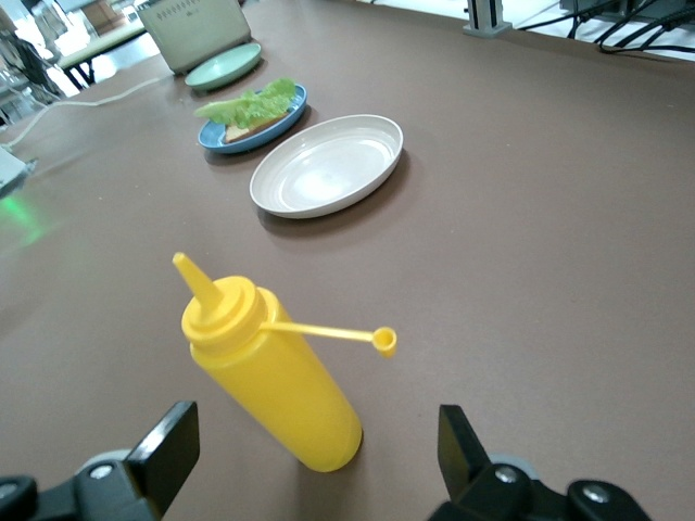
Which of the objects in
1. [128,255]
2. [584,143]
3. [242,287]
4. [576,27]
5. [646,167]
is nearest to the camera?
[242,287]

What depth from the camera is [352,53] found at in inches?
32.77

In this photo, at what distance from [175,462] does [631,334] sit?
0.28m

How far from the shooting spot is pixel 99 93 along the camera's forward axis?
133.5 cm

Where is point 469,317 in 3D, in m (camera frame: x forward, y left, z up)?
(0.322, -0.091, -0.042)

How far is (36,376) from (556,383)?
0.50 m

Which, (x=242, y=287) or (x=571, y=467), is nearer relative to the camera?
(x=242, y=287)

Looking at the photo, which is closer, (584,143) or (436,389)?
(436,389)

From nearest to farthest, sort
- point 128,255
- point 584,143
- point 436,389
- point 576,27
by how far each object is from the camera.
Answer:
point 436,389
point 584,143
point 128,255
point 576,27

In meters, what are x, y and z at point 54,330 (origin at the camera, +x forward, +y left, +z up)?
(0.490, 0.348, -0.080)

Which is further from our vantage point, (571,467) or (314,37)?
(314,37)

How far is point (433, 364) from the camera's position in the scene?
0.30 meters

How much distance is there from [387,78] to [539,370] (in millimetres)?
563

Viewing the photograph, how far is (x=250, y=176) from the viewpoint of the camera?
60.4 cm

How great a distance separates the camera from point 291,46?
39.86 inches

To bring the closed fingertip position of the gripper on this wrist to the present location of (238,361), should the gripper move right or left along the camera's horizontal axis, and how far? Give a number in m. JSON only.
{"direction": "left", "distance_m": 0.039}

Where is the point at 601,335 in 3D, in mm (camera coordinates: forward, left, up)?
(279, -168, -49)

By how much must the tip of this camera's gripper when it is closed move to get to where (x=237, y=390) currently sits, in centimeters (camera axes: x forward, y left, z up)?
(3.5, 4.3, -0.1)

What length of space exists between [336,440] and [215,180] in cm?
48.2

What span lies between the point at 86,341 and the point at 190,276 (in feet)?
1.20

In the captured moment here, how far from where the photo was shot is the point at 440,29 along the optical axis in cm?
76.9

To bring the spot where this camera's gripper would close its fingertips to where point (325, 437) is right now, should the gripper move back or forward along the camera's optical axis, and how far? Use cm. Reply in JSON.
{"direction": "forward", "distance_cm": 8.1}

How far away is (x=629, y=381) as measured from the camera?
25.4 centimetres

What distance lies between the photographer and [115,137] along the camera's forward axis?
0.95 metres

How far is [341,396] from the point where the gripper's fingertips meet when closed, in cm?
9.8

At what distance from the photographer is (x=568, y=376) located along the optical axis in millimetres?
267

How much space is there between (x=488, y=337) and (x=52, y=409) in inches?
15.97
